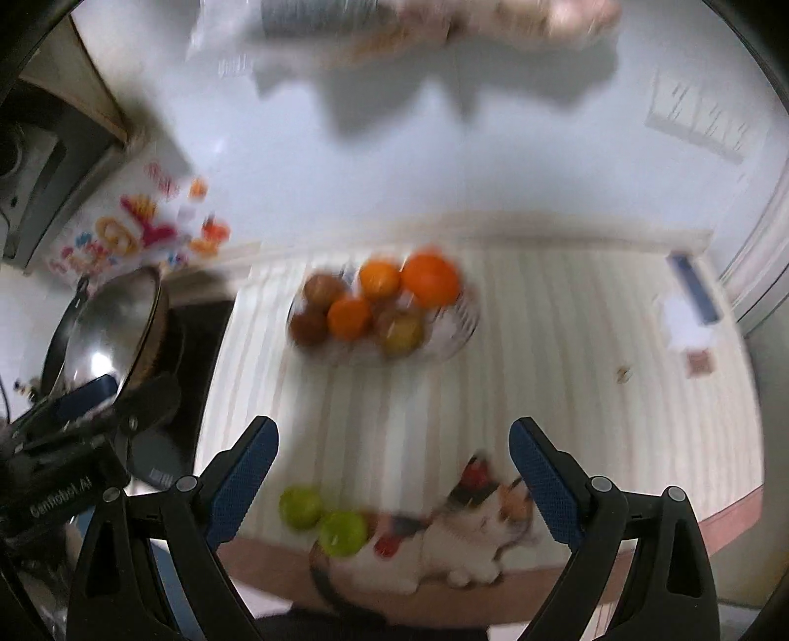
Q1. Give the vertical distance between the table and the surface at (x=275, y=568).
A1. Its height is 0.000m.

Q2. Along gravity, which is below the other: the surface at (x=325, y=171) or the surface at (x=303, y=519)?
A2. The surface at (x=303, y=519) is lower.

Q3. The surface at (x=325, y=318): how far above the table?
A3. It's 0.045m up.

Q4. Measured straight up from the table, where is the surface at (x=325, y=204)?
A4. Its height is 0.109m.

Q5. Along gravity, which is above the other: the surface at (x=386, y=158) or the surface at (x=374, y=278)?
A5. It's the surface at (x=386, y=158).

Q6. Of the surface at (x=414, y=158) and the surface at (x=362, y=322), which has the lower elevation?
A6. The surface at (x=362, y=322) is lower.

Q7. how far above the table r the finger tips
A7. I'd estimate 0.246m.

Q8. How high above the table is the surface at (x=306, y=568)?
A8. Its height is 0.000m.

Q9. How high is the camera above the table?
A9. It's 0.375m up.

